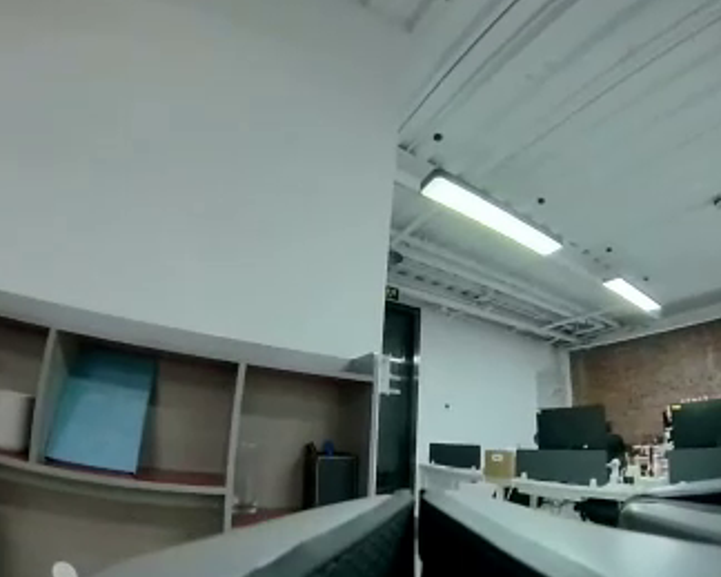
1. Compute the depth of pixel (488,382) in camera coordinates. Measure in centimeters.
roughly 386.4 cm
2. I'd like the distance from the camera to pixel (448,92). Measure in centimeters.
roughly 166.5 cm
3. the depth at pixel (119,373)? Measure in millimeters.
roughly 530 mm
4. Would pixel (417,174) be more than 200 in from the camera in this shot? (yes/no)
no
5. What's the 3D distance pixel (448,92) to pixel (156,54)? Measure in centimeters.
roughly 141.0 cm
